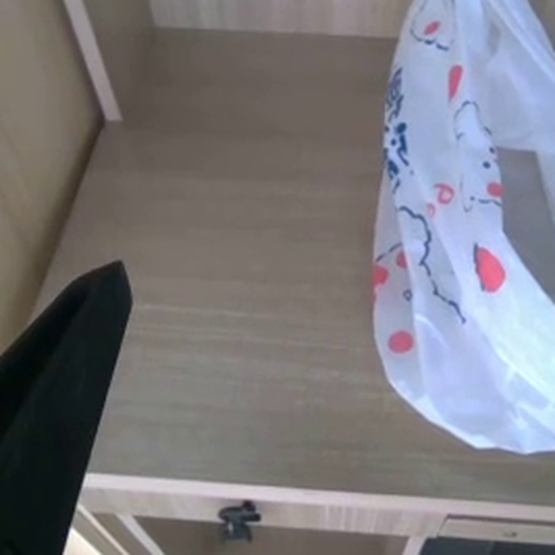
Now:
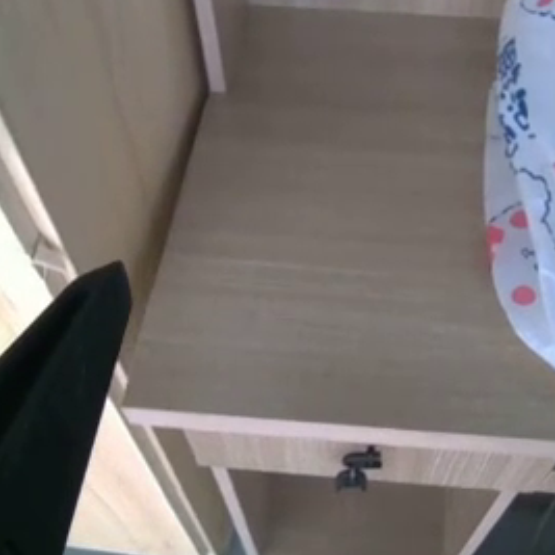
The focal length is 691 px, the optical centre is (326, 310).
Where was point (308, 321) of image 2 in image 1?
[183, 368]
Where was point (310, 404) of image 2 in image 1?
[175, 460]
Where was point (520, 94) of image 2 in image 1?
[401, 128]
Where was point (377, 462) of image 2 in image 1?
[254, 516]
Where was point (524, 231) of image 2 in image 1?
[406, 273]
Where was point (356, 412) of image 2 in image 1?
[231, 468]
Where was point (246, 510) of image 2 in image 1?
[165, 547]
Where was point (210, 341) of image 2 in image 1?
hidden
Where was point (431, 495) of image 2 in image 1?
hidden
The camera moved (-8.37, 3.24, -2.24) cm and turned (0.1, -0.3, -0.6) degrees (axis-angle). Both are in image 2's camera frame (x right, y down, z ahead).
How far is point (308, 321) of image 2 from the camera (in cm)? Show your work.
In image 1: (183, 368)
Lens distortion: small
Without the rotation = (183, 368) rotated by (-0.1, 0.3, 0.6) degrees = (186, 368)
Disparity in x = 186 - 308 = -122 px
Pixels from centre = 186 - 326 = -140 px
Depth = (focal length × move right - pixels from centre × move ahead) / disparity = (691 × (-8.37) - (-140) × (-2.24)) / (-122) = (-5783.67 - 313.6) / (-122) = -6097.27 / (-122) = 50.0 cm
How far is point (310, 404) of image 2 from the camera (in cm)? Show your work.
In image 1: (175, 460)
Lens distortion: small
Without the rotation = (175, 460) rotated by (-0.1, 0.3, 0.6) degrees = (177, 460)
Disparity in x = 177 - 310 = -133 px
Pixels from centre = 177 - 326 = -149 px
Depth = (focal length × move right - pixels from centre × move ahead) / disparity = (691 × (-8.37) - (-149) × (-2.24)) / (-133) = (-5783.67 - 333.76) / (-133) = -6117.43 / (-133) = 46.0 cm
